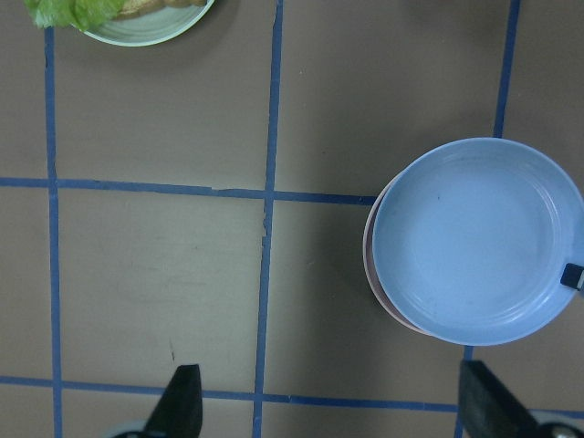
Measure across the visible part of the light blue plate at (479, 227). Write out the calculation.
True size ≈ 21.4 cm
Edges: (478, 139), (478, 344)
Apparent size = 344 − 139 = 205 px
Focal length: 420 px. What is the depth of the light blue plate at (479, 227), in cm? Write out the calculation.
Depth = focal length × true size ÷ apparent size = 420 × 21.4 ÷ 205 = 43.8 cm
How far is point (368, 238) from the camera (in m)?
0.467
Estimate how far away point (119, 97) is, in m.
0.460
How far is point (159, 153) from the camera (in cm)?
46.8
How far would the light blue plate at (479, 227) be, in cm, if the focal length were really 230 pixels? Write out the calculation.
Depth = focal length × true size ÷ apparent size = 230 × 21.4 ÷ 205 = 24.0 cm
